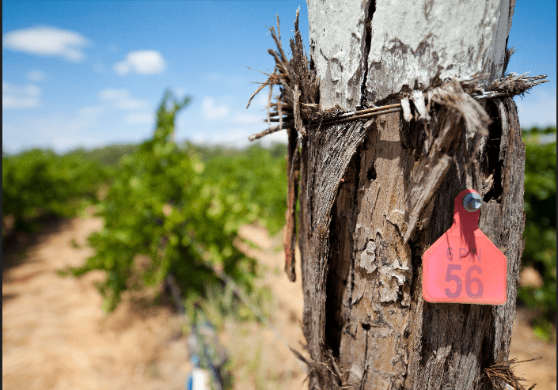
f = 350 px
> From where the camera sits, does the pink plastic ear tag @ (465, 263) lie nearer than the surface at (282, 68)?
yep
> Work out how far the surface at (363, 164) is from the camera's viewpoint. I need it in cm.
26.2 centimeters
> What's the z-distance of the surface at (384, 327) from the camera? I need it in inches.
10.7 inches
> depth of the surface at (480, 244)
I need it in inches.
9.6 inches
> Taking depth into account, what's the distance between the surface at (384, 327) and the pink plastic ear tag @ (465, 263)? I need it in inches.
3.0 inches
